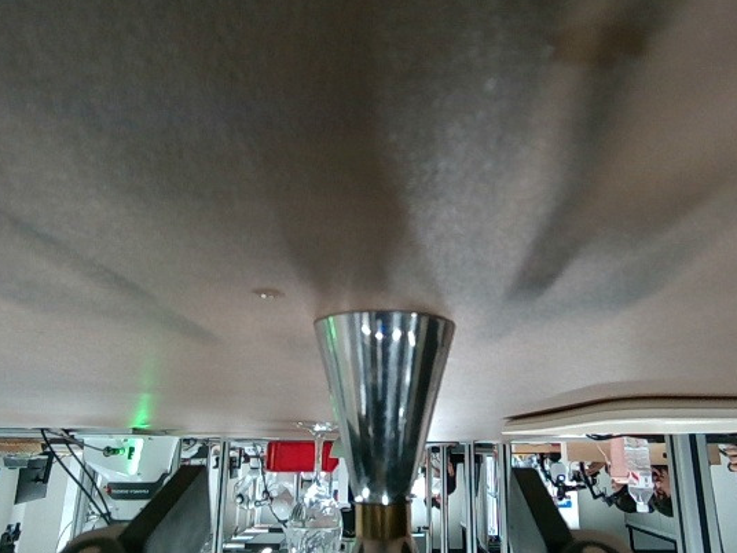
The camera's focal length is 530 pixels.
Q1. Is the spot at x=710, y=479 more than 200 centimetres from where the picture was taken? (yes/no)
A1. no

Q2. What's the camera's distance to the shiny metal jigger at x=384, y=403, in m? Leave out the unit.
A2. 0.141

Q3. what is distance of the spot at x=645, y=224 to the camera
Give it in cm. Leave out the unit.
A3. 8.3

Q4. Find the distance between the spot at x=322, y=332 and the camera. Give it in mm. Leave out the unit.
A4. 148

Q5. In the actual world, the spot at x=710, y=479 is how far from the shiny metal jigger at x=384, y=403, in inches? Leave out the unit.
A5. 29.5

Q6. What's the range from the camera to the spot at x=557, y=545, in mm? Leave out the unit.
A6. 110

